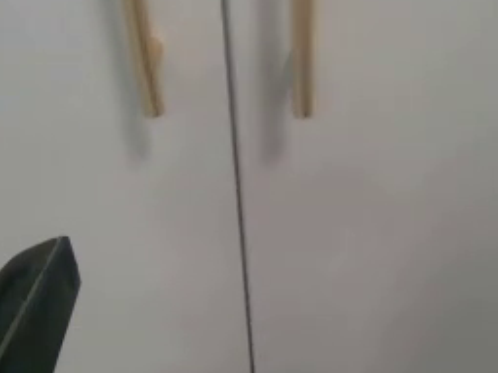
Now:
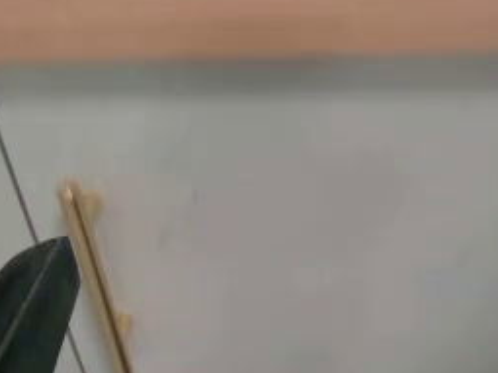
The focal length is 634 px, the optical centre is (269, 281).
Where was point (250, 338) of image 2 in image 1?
[468, 91]
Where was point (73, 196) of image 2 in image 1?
out of view
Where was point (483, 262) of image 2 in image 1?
out of view
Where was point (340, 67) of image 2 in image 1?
out of view
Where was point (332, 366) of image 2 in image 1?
out of view
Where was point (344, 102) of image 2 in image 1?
out of view
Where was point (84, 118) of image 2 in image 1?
out of view
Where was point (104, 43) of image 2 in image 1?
out of view
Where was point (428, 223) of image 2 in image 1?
out of view
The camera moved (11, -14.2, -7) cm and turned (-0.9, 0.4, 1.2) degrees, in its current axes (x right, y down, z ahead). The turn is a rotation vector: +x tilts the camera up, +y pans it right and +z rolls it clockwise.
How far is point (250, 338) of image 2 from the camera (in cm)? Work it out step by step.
In image 1: (468, 91)
Lens distortion: small
Corrected for the turn = (468, 91) rotated by (0.9, -0.4, -1.2) degrees = (460, 76)
Parallax in y = 76 - 338 = -262 px
Pixels from centre = 76 - 281 = -205 px
Depth = (focal length * move down - pixels from centre * move ahead) / parallax = (634 * (-14.2) - (-205) * (-7)) / (-262) = (-9002.8 - 1435) / (-262) = -10437.8 / (-262) = 39.8 cm
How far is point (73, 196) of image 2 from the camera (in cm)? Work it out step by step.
In image 1: out of view, so can't triangulate
Estimated depth ~ 30.5 cm
